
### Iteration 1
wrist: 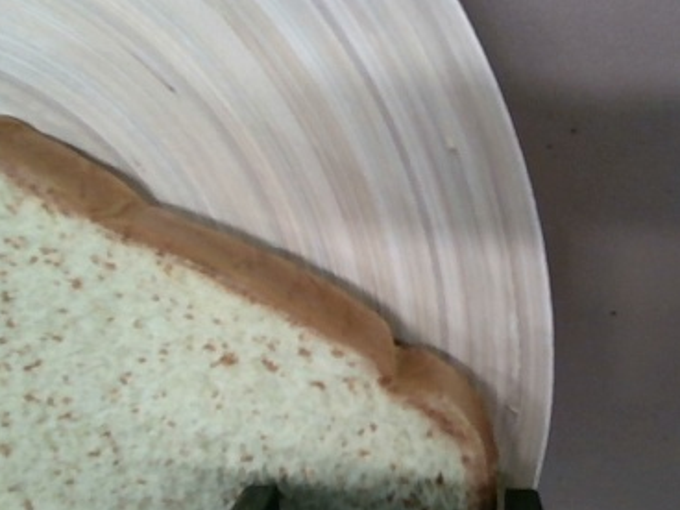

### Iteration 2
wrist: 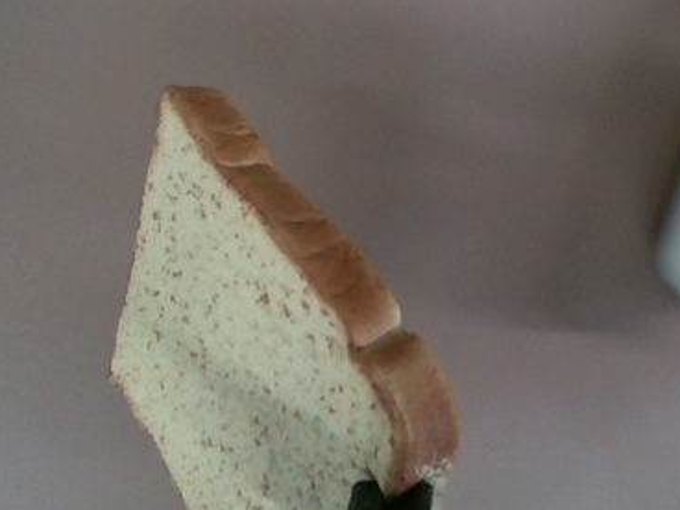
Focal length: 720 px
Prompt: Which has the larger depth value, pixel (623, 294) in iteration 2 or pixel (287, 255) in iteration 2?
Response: Pixel (623, 294) in iteration 2.

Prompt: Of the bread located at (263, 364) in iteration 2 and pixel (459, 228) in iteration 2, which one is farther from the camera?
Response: Pixel (459, 228) in iteration 2.

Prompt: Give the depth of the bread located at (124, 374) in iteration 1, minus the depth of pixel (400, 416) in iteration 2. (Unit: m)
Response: 0.022 meters.

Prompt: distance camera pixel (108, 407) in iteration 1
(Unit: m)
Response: 0.171 meters.

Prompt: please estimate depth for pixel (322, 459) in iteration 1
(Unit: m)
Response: 0.156 meters.

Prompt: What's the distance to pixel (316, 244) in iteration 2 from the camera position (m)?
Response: 0.166 meters.

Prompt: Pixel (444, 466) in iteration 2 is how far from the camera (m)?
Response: 0.158 meters.

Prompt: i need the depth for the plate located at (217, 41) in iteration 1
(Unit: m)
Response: 0.150 meters.

